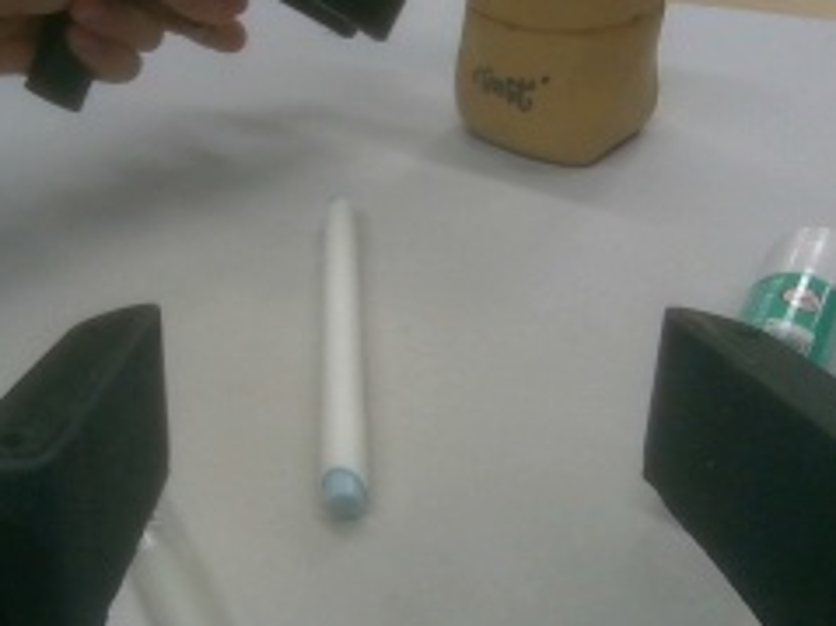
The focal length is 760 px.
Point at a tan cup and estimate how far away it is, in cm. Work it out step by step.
Position in the image: (557, 50)
Opposite edges: (463, 30), (654, 51)
Apparent size = √((654 - 463)² + (51 - 30)²) = 192 px
Real size ≈ 7.5 cm
Depth = focal length · real size / apparent size = 760 · 7.5 / 192 = 29.7 cm
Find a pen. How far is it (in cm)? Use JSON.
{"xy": [173, 589], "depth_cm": 18.9}
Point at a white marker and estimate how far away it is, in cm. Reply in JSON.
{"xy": [341, 452], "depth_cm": 20.2}
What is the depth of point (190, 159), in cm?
37.0
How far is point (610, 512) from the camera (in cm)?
18.9
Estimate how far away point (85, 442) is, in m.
0.071
